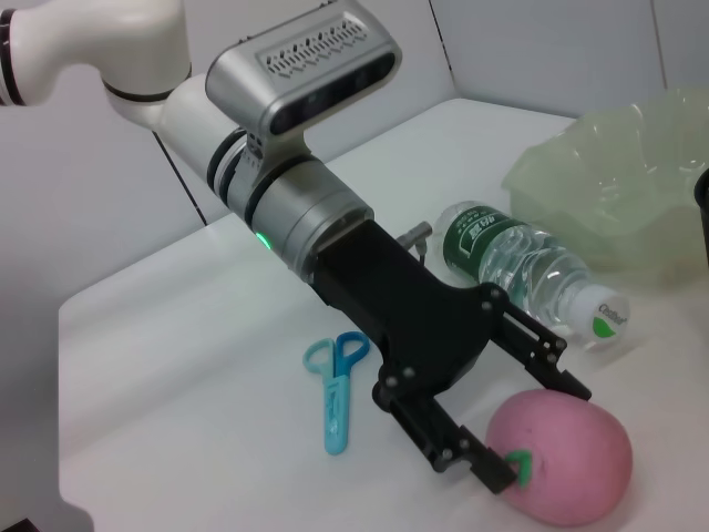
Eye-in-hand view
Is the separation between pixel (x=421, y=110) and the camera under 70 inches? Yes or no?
yes
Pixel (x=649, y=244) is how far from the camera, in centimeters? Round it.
Pixel (x=649, y=244) sits 43 centimeters from the camera.
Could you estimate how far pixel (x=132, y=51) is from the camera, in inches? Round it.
Pixel (x=132, y=51) sits 15 inches from the camera.
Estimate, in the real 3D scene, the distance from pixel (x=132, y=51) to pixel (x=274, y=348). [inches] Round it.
Measured point to point, pixel (x=132, y=51) and pixel (x=274, y=348) are 11 inches apart.
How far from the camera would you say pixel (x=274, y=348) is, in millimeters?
The z-distance from the camera to pixel (x=274, y=348) is 562 millimeters.
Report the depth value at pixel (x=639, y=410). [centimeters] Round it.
Pixel (x=639, y=410) sits 37 centimeters from the camera.
